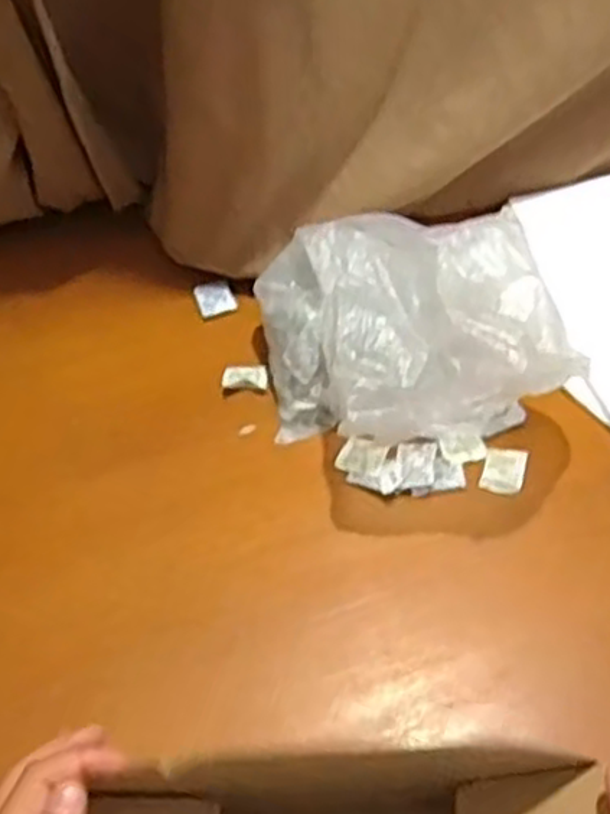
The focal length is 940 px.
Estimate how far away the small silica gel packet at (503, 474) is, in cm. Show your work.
Edge pixels: (508, 448), (499, 494)
Physical size ≈ 3.4 cm
Size in pixels = √((508 − 499)² + (494 − 448)²) = 47 px
Depth = focal length × physical size / size in pixels = 940 × 3.4 / 47 = 68.0 cm
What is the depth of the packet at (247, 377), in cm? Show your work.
Edge pixels: (221, 379), (268, 379)
Physical size ≈ 3.7 cm
Size in pixels = 268 − 221 = 47 px
Depth = focal length × physical size / size in pixels = 940 × 3.7 / 47 = 74.0 cm
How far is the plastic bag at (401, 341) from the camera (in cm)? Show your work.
Edge pixels: (267, 360), (585, 360)
Physical size ≈ 22.2 cm
Size in pixels = 585 − 267 = 318 px
Depth = focal length × physical size / size in pixels = 940 × 22.2 / 318 = 65.6 cm
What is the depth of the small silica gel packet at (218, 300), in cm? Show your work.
Edge pixels: (197, 307), (234, 294)
Physical size ≈ 3.2 cm
Size in pixels = √((234 − 197)² + (307 − 294)²) = 39 px
Depth = focal length × physical size / size in pixels = 940 × 3.2 / 39 = 77.1 cm
